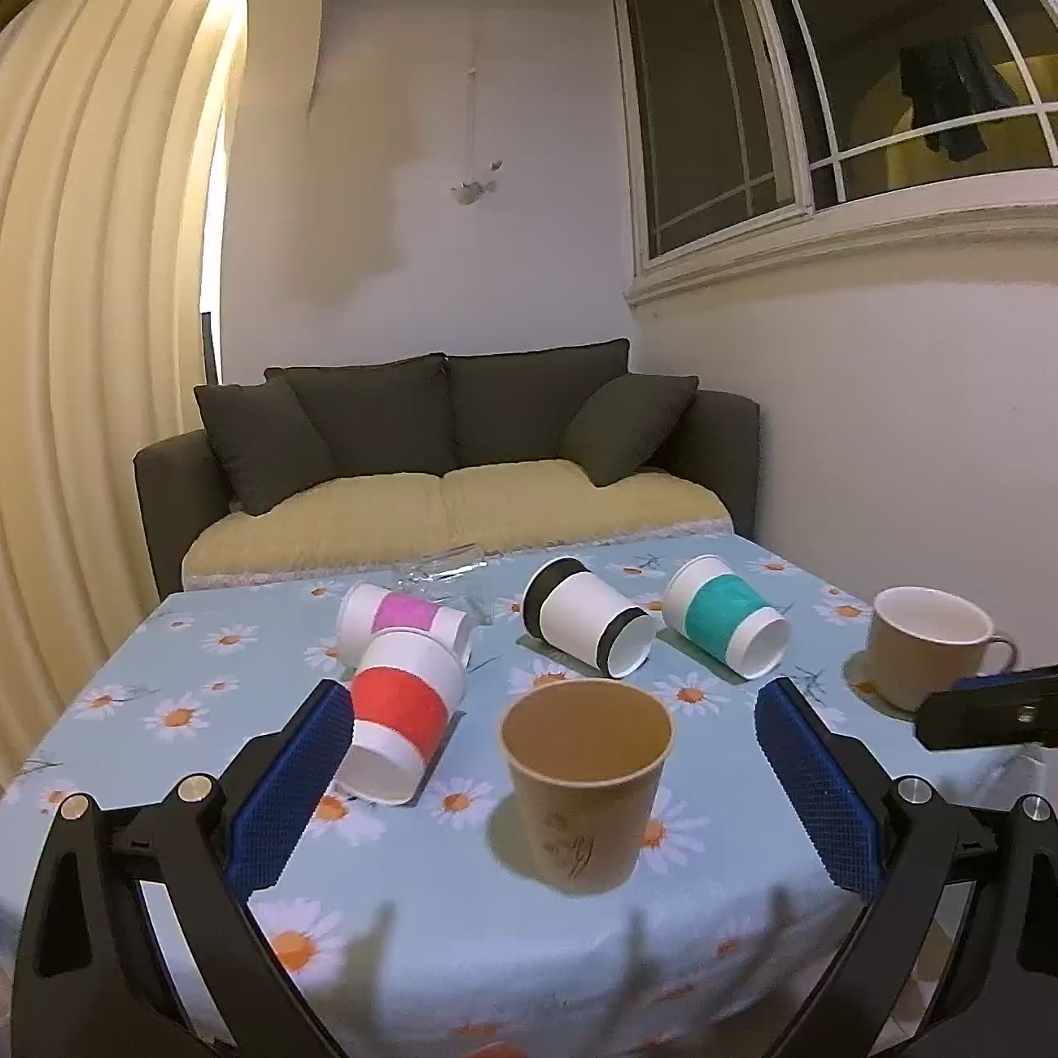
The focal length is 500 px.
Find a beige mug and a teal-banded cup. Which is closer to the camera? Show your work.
Beige mug: at (905, 655), depth ≈ 27.1 cm
Teal-banded cup: at (710, 604), depth ≈ 36.8 cm
Comparison: 27.1 < 36.8
Answer: beige mug
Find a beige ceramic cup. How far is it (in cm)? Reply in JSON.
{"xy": [584, 747], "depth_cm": 21.7}
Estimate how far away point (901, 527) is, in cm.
68.6
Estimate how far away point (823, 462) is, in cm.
85.4
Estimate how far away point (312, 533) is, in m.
0.882
